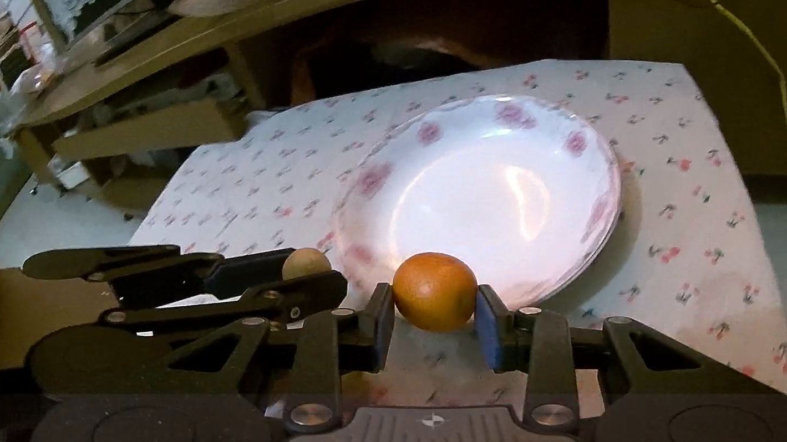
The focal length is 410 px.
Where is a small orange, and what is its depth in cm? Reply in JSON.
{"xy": [433, 288], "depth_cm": 13.2}
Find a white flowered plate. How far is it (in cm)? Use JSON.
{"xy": [510, 185], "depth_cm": 27.2}
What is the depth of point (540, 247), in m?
0.233
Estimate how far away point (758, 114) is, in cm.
32.1
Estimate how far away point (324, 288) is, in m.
0.156
